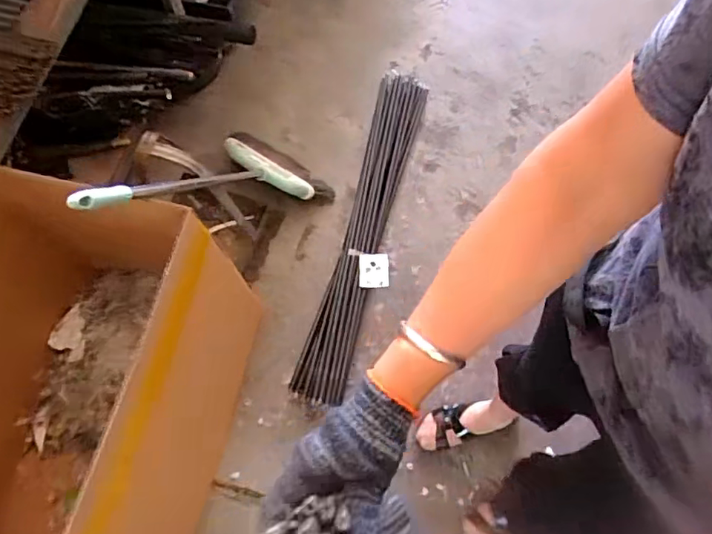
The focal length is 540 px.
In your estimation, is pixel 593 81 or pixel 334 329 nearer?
pixel 334 329

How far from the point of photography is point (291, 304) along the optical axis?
1349 millimetres

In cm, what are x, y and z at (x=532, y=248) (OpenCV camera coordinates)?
(12.3, -1.3, 37.4)

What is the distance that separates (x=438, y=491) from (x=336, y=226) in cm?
67.8

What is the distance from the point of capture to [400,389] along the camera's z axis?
1.325 ft

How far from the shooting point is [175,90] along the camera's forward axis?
1.389 metres

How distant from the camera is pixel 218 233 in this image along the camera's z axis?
1382mm

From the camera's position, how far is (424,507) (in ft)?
3.876

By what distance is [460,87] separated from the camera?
4.998ft

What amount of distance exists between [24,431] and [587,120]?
136.1cm

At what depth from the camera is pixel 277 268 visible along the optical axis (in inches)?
54.07

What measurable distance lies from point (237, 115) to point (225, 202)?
0.307 m

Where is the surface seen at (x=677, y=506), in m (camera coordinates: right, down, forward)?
(0.218, 0.162, 0.373)

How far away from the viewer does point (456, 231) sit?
54.21 inches

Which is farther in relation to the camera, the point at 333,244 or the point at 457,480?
the point at 333,244

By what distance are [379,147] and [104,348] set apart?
838mm

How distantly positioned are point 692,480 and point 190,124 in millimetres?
1365

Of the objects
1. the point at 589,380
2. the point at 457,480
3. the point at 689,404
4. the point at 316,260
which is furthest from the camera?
the point at 316,260

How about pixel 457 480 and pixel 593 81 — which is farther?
pixel 593 81

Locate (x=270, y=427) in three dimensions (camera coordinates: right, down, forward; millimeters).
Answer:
(-195, 365, 1256)

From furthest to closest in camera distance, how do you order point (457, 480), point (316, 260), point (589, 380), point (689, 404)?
point (316, 260) > point (457, 480) > point (589, 380) > point (689, 404)

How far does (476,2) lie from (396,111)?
1.583 feet

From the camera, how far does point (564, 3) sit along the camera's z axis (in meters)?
1.581
